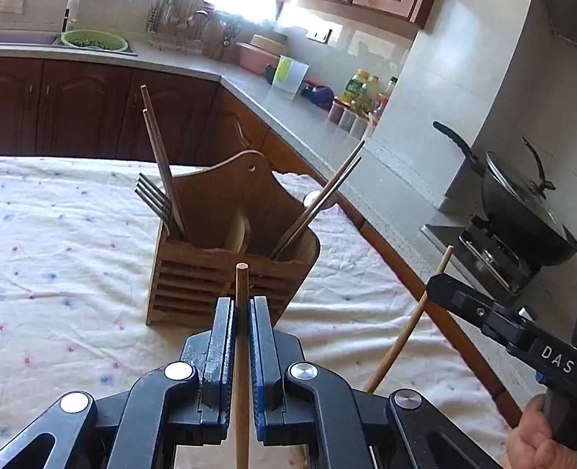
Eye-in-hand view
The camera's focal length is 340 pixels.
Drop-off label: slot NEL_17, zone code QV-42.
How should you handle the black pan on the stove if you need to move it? Hold it firmly by its handle and keep it level, treating it as possibly hot.
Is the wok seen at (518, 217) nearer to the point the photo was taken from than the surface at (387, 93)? yep
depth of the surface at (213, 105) 1.29 metres
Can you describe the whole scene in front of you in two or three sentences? I'm in a kitchen, facing a table covered with a white cloth that has a small pattern, where a brown slatted holder contains several sticks and a fork. Behind it, a pale counter runs over dark wooden cabinets, with jars and bowls along it. A black pan sits on a stove to the right.
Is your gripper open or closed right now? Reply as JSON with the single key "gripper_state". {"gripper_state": "closed"}
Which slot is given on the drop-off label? Slot NEL_17
